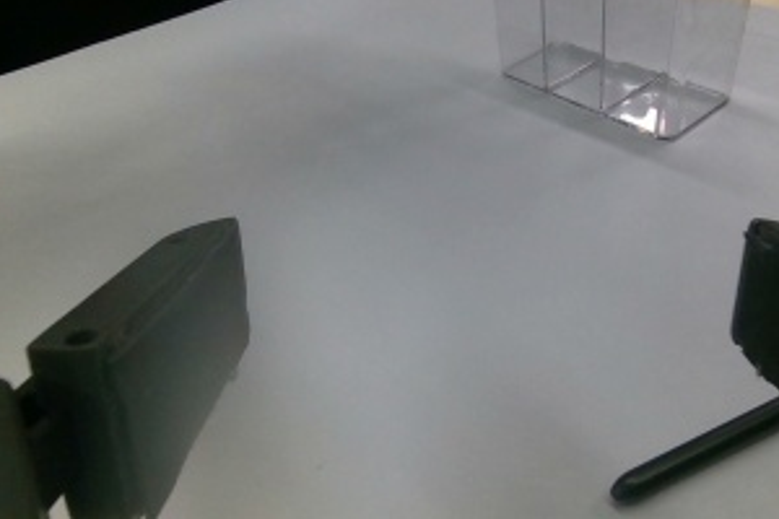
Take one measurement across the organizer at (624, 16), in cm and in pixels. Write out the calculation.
Real size: about 13.1 cm
Edges: (497, 16), (746, 16)
Size in the image = 746 - 497 = 249 px
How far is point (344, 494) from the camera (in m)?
0.171
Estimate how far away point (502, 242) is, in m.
0.244
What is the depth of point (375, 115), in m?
0.346
